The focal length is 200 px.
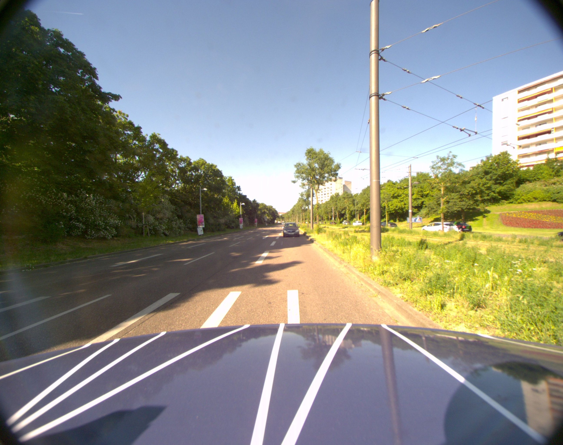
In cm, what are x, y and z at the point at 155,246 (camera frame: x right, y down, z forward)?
(-985, 170, 1534)

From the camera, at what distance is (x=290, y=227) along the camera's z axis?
22092 mm

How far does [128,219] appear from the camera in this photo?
19384mm

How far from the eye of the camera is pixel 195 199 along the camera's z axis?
30.9 m

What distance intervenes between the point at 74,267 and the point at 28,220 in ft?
22.4

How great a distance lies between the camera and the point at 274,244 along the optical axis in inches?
594

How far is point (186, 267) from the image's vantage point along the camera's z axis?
26.1 feet

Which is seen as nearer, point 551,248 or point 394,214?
point 551,248

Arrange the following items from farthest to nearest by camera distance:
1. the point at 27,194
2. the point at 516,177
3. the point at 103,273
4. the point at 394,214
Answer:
the point at 394,214
the point at 516,177
the point at 27,194
the point at 103,273

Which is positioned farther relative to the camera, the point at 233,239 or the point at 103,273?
the point at 233,239

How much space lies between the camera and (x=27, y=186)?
12116 mm

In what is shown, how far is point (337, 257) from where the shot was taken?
803 centimetres

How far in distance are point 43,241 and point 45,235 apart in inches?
14.9

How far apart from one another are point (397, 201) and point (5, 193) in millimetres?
56033

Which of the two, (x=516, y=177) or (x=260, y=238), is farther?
(x=516, y=177)

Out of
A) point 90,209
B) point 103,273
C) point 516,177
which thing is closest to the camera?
point 103,273

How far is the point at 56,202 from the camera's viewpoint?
13538 mm

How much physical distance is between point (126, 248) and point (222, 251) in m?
7.29

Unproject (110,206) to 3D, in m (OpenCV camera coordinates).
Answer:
(-14.70, -1.55, 16.82)

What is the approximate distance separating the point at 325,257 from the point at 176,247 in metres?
11.8

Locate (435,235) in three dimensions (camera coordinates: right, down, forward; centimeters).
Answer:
(1277, 93, 1651)

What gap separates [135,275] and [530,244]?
19.7 metres

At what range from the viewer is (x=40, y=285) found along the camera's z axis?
612 cm
